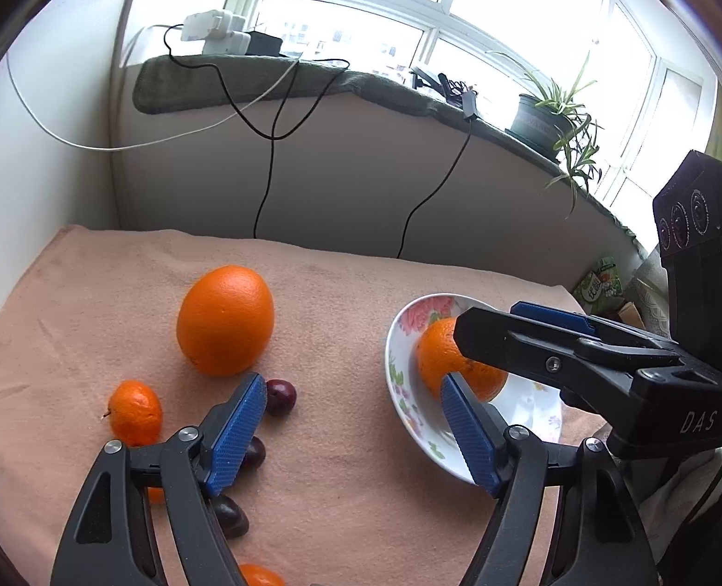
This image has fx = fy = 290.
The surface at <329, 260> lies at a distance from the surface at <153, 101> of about 33.6cm.
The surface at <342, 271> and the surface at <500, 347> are 21.4cm apart.
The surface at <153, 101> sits 23.8cm from the camera.
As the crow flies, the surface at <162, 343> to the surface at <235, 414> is 14.0cm.
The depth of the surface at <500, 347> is 8.5cm.
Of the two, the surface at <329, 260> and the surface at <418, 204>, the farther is the surface at <418, 204>.
